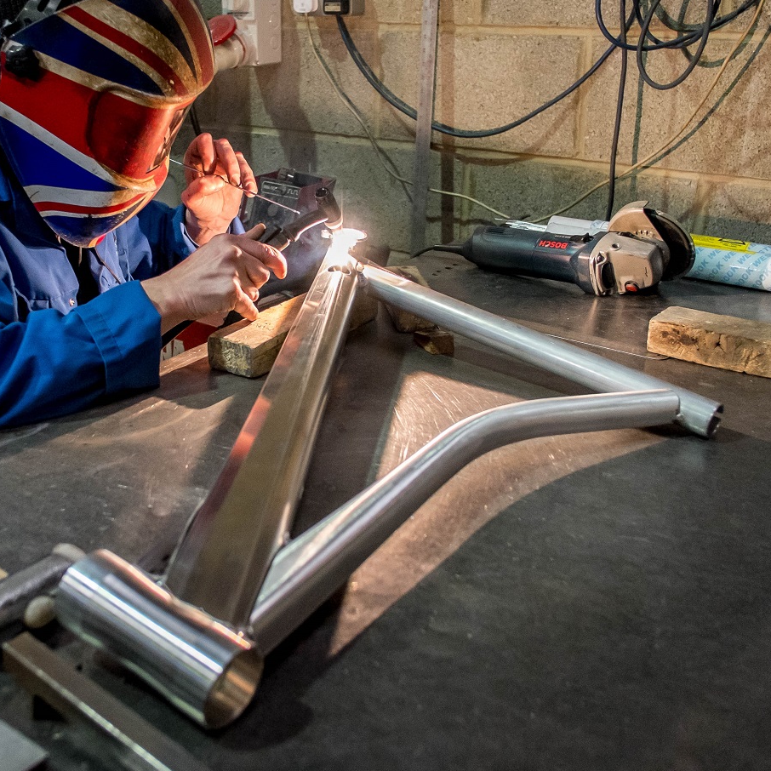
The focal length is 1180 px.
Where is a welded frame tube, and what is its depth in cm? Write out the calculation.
Position in the image: (414, 488)
Opposite edges: (254, 610), (667, 389)
Apparent span = sqrt((667 - 254)^2 + (610 - 389)^2) = 468 px
Physical span ≈ 35.3 cm
Depth = focal length * physical span / apparent span = 1180 * 35.3 / 468 = 89.0 cm
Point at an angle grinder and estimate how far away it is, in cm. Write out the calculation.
Position in the image: (588, 252)
Opposite edges: (436, 248), (694, 252)
Apparent span = sqrt((694 - 436)^2 + (252 - 248)^2) = 258 px
Physical span ≈ 31.6 cm
Depth = focal length * physical span / apparent span = 1180 * 31.6 / 258 = 144.5 cm
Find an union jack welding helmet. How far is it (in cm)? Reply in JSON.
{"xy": [99, 94], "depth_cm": 118.0}
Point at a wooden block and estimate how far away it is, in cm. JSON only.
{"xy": [762, 348], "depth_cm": 119.9}
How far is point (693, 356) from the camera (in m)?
1.239
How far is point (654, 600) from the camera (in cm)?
86.9
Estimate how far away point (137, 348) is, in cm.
115.0
